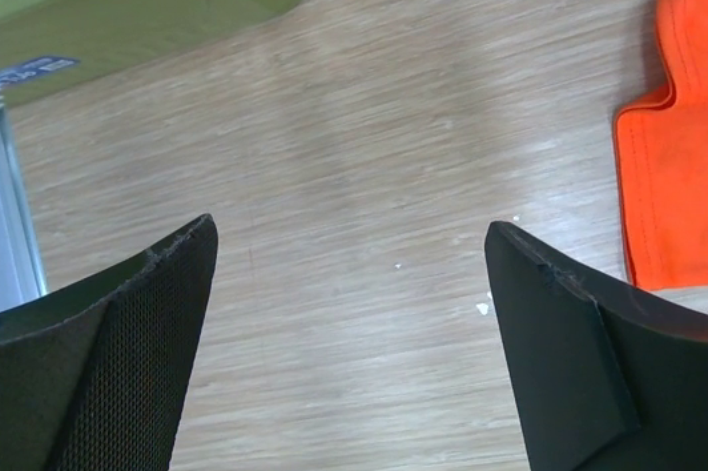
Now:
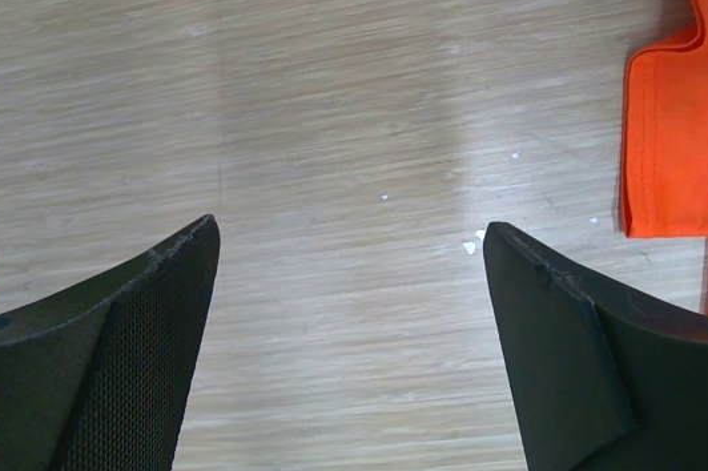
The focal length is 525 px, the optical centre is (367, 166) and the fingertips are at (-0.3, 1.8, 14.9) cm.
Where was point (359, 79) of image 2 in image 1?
[364, 159]
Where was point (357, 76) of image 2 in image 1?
[362, 157]
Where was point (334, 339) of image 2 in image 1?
[365, 403]
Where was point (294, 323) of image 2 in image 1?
[328, 389]
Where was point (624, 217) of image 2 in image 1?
[629, 270]
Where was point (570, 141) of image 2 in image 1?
[568, 200]
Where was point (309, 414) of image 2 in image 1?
out of view
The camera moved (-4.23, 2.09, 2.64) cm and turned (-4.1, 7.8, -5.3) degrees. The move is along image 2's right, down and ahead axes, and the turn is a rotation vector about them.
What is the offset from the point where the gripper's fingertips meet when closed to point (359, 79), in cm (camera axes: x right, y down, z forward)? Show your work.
Match in image 1: (364, 159)
Lens distortion: small
With the camera's turn undone = (364, 159) rotated by (4.1, -7.8, 5.3) degrees = (294, 117)
Shift in x = 294 - 359 = -65 px
Pixels from centre = 294 - 367 = -73 px
Depth = (focal length * move right - pixels from centre * move ahead) / shift = (525 * (-4.23) - (-73) * 2.64) / (-65) = (-2220.75 - (-192.72)) / (-65) = -2028.03 / (-65) = 31.2 cm
Right of the camera = (x - centre x) * depth / focal length = (359 - 367) * 31.2 / 525 = -0.5 cm
Down from the camera = (y - centre y) * depth / focal length = (79 - 166) * 31.2 / 525 = -5.2 cm
Offset = (right, down, depth) - fingertips = (-0.5, -5.2, 31.2) - (-0.3, 1.8, 14.9) = (-0.2, -7.0, 16.3) cm
Between the fingers? no
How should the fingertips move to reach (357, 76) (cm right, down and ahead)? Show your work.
Match in image 1: (362, 157)
Lens distortion: small
With the camera's turn undone = (362, 157) rotated by (4.1, -7.8, 5.3) degrees = (293, 115)
Shift in x = 293 - 357 = -64 px
Pixels from centre = 293 - 367 = -74 px
Depth = (focal length * move right - pixels from centre * move ahead) / shift = (525 * (-4.23) - (-74) * 2.64) / (-64) = (-2220.75 - (-195.36)) / (-64) = -2025.39 / (-64) = 31.6 cm
Right of the camera = (x - centre x) * depth / focal length = (357 - 367) * 31.6 / 525 = -0.6 cm
Down from the camera = (y - centre y) * depth / focal length = (76 - 166) * 31.6 / 525 = -5.4 cm
Offset = (right, down, depth) - fingertips = (-0.6, -5.4, 31.6) - (-0.3, 1.8, 14.9) = (-0.3, -7.2, 16.7) cm
Between the fingers? no
